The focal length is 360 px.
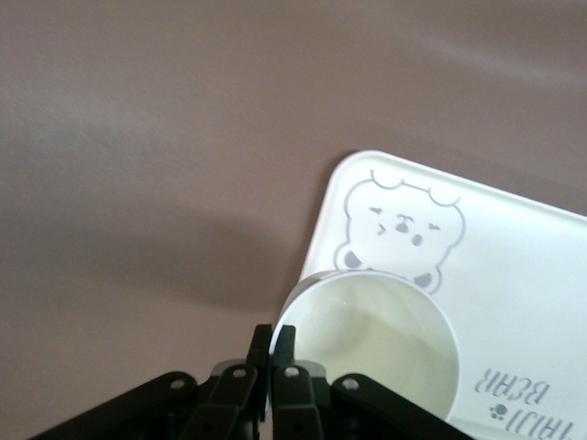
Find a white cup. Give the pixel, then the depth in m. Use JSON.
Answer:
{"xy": [386, 348], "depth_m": 0.193}

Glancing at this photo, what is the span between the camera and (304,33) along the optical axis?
272 millimetres

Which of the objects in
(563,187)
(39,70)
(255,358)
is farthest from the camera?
(563,187)

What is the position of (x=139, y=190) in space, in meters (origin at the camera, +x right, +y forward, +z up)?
(-0.124, 0.280, 0.027)

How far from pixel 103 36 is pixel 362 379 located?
0.972ft

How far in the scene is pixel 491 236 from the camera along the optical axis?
0.296 m

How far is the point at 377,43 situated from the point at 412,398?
0.817 ft

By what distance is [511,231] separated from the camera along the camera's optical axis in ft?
0.973

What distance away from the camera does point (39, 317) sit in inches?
11.32

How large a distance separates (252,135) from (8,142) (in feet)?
0.613

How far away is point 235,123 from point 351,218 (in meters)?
0.119

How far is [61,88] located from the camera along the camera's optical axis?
0.268m

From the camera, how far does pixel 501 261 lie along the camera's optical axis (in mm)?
299

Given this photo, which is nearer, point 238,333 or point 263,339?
point 263,339

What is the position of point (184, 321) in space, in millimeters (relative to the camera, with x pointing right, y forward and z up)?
(-92, 294, -81)

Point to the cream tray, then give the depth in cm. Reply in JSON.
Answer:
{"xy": [532, 265], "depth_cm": 30.1}

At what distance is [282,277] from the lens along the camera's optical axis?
0.294 meters

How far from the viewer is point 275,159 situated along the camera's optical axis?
0.926 ft

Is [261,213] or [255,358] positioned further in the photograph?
[261,213]
